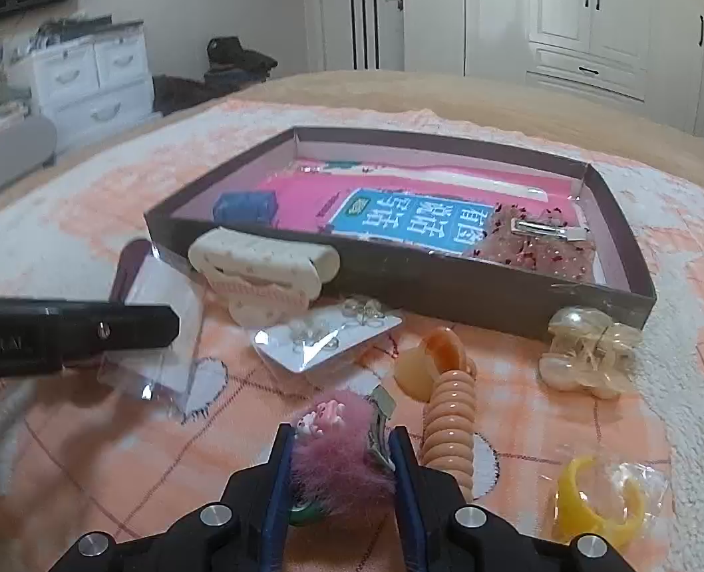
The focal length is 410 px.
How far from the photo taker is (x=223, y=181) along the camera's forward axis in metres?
0.320

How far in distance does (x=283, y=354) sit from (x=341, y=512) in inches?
3.20

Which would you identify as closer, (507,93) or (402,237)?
(402,237)

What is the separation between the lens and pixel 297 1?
2.776 metres

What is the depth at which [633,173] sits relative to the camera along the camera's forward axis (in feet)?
1.500

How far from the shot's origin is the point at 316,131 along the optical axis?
40.7cm

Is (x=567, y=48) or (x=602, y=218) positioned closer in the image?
(x=602, y=218)

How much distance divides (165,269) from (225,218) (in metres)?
0.087

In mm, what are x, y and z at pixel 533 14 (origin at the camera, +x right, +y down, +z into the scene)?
(1106, -1713, 1931)

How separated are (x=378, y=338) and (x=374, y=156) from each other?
10.47 inches

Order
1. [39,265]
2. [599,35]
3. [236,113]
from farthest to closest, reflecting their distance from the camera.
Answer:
[599,35]
[236,113]
[39,265]

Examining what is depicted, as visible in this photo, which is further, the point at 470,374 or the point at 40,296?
the point at 40,296

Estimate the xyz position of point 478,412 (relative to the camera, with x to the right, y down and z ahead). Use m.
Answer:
(0.051, 0.050, 0.153)

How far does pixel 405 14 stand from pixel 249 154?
255.7cm

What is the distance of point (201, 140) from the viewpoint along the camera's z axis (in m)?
0.538

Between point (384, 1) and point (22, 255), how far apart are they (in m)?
3.226

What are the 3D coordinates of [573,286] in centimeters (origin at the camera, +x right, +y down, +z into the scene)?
(10.1, -0.2, 16.7)

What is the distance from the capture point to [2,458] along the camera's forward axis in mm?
124

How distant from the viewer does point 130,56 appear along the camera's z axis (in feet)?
4.297

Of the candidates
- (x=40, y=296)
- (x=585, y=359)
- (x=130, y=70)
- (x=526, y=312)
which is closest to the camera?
(x=585, y=359)

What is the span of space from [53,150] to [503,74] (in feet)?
7.975

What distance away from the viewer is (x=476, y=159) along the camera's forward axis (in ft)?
1.200

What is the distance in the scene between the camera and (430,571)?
58 millimetres
